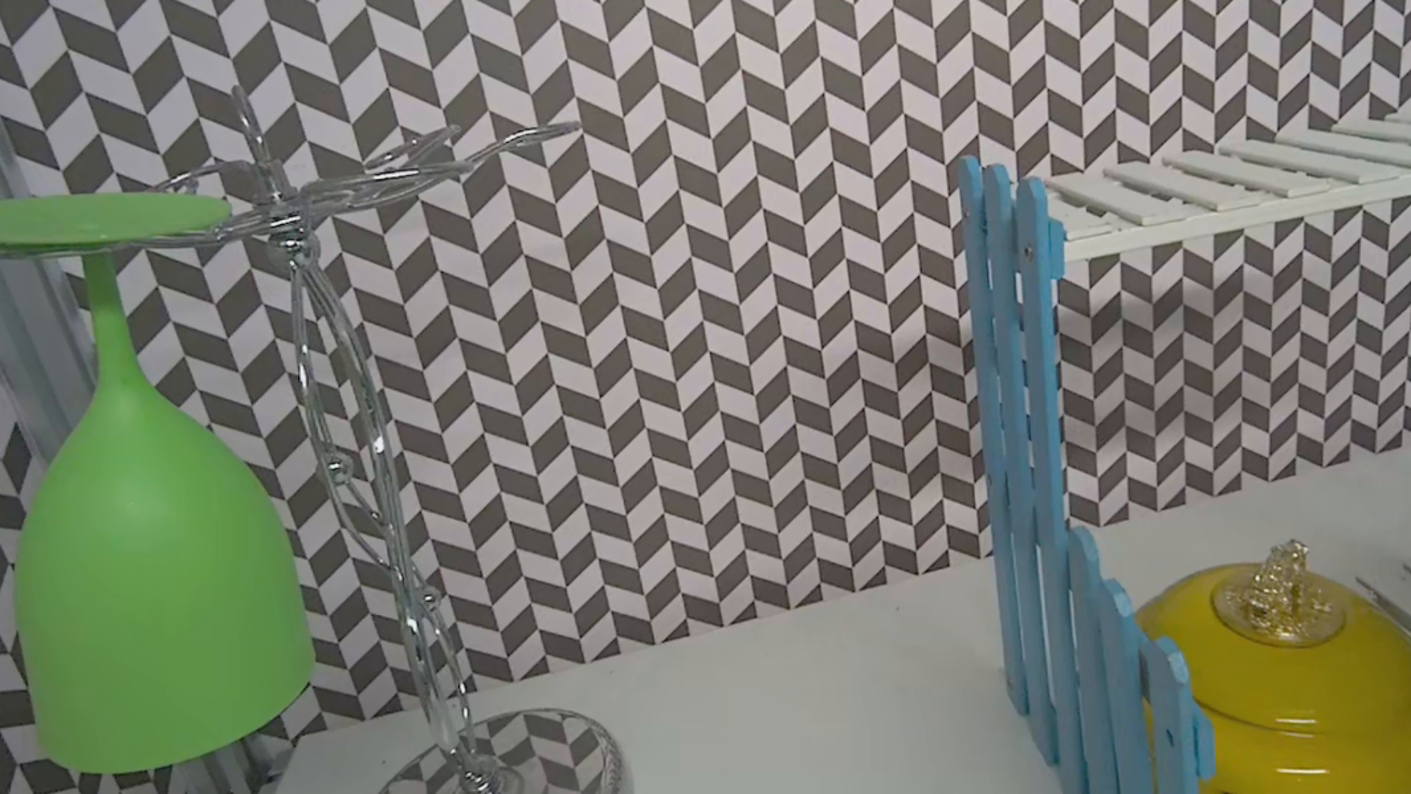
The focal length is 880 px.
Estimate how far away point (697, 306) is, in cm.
58.1
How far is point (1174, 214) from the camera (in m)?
0.352
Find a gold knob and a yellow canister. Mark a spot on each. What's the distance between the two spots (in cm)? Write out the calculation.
Gold knob: pixel (1272, 602), depth ≈ 36.3 cm
Yellow canister: pixel (1325, 701), depth ≈ 34.2 cm
Gap across the image ≈ 3.2 cm
Depth gap = 36.3 − 34.2 = 2.1 cm
Total distance = √(gap across the image² + depth gap²) = √(3.2² + 2.1²) = 3.8 cm
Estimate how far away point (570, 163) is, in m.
0.542
